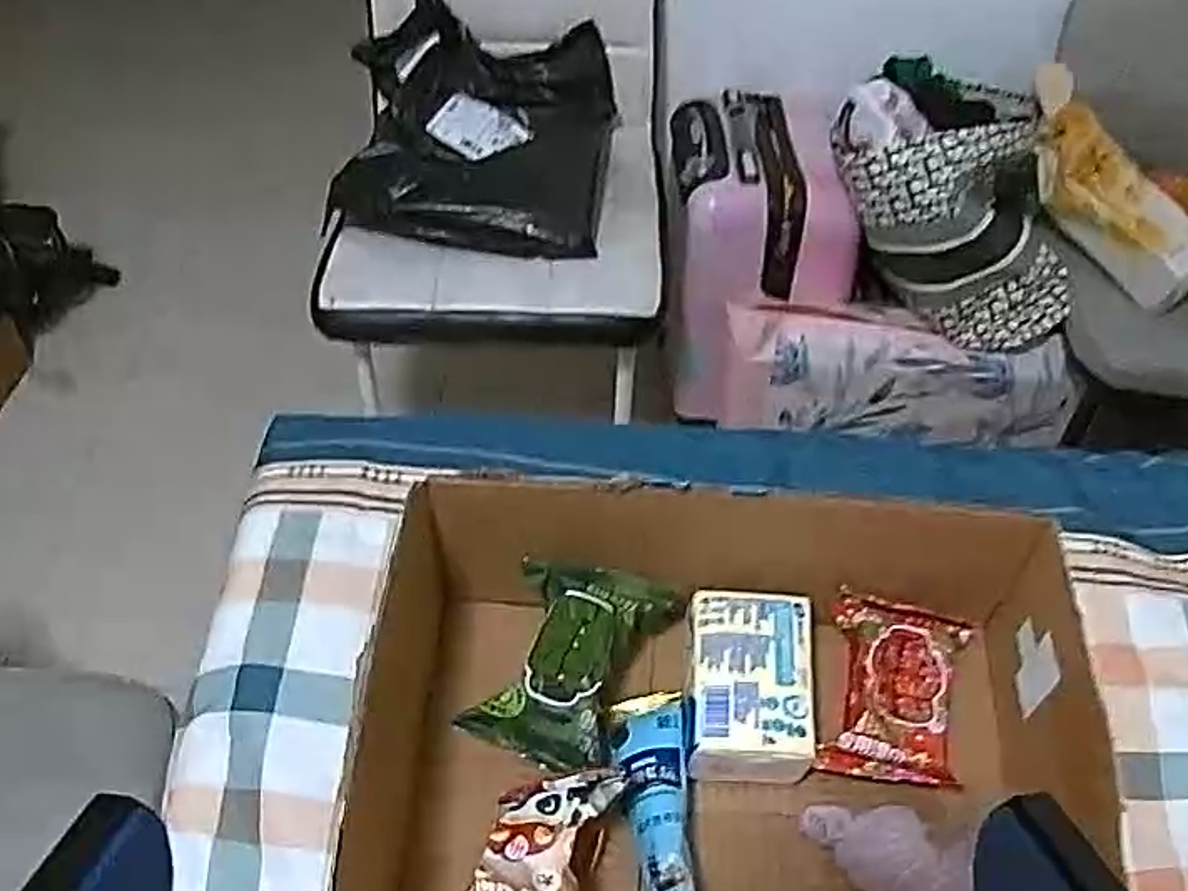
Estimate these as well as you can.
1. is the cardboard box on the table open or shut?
The cardboard box is open at the top.
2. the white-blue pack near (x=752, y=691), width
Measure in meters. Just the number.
0.062
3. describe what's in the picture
An open cardboard box holding several colourful packets sits on a checked cloth, with a black plastic bag on a white chair and a pink suitcase behind it.
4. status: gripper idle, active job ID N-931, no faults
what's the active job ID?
The active job ID is N-931.
